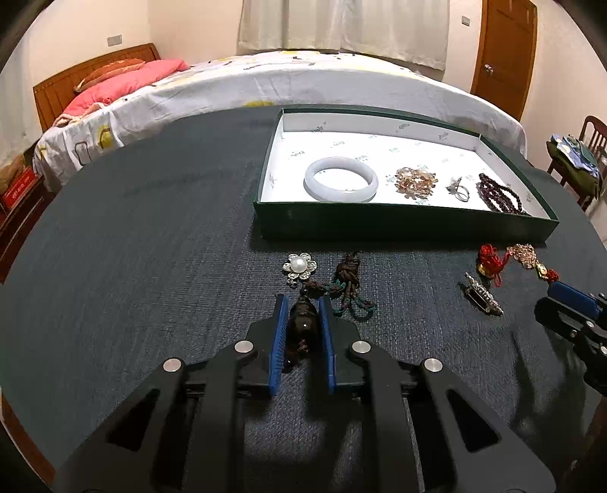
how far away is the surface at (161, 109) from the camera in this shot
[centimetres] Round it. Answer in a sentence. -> The surface at (161, 109) is at a depth of 48 centimeters.
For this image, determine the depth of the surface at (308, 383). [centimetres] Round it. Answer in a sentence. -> Looking through the camera, the surface at (308, 383) is about 11 centimeters away.
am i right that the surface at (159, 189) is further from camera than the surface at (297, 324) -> yes
